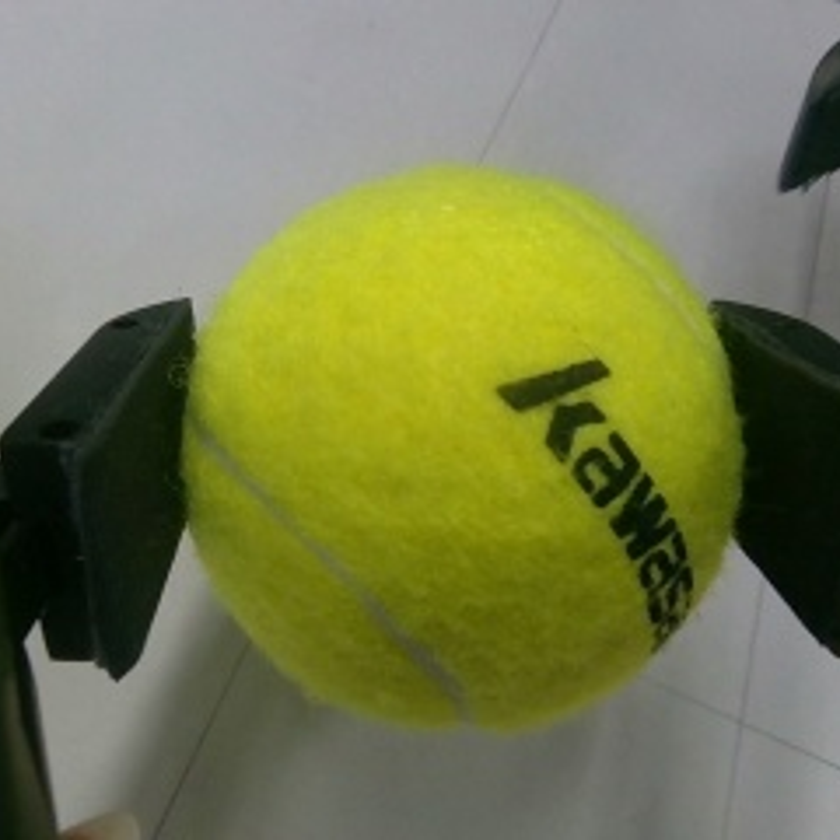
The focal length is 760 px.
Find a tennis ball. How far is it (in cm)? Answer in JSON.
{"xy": [463, 449], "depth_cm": 5.8}
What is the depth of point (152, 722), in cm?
12.5
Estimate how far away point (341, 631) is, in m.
0.068
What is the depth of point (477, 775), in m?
0.133
